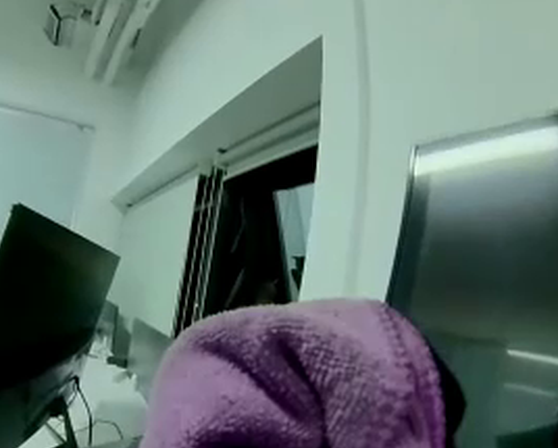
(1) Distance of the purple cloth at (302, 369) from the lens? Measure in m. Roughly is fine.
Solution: 0.07 m
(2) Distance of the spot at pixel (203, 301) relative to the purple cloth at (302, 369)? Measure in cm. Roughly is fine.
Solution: 128 cm
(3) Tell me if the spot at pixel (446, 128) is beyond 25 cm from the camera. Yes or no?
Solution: yes
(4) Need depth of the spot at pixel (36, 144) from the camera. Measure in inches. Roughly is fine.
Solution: 80 in
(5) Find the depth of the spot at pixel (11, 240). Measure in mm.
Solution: 250 mm
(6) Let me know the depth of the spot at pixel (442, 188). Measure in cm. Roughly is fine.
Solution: 10 cm
